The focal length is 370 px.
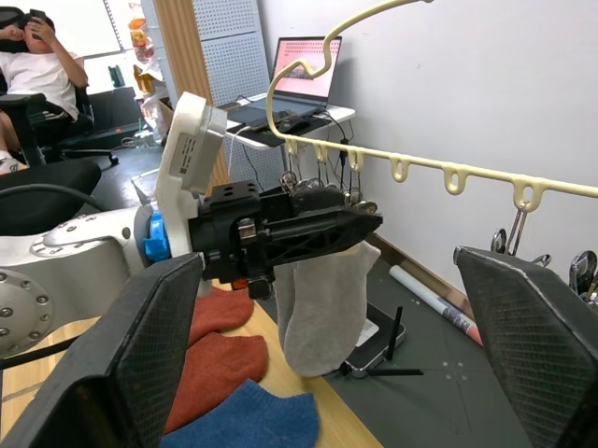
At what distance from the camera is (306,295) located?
316mm

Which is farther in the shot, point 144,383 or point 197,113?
point 197,113

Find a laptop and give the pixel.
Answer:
(300, 71)

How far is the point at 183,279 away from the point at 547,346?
0.078 m

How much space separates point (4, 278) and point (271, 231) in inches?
5.59

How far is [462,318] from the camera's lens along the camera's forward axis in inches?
40.94

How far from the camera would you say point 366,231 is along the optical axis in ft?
0.739

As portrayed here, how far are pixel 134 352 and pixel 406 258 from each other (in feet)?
4.194

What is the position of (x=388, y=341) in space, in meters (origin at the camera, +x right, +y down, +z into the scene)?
(0.244, 0.327, 1.003)

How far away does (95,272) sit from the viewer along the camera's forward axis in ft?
0.663

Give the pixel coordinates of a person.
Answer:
(36,64)

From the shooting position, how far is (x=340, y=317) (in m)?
0.341

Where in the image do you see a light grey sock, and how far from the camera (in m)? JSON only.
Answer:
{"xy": [322, 309], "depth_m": 0.328}

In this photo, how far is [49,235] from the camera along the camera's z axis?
207mm

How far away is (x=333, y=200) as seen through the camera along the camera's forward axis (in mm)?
239

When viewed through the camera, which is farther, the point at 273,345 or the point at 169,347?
the point at 273,345

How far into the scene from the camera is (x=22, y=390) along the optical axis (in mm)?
399

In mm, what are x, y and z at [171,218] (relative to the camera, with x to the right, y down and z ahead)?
(-69, -2, 196)

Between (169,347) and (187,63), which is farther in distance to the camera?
(187,63)

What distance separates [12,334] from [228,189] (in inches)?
5.56
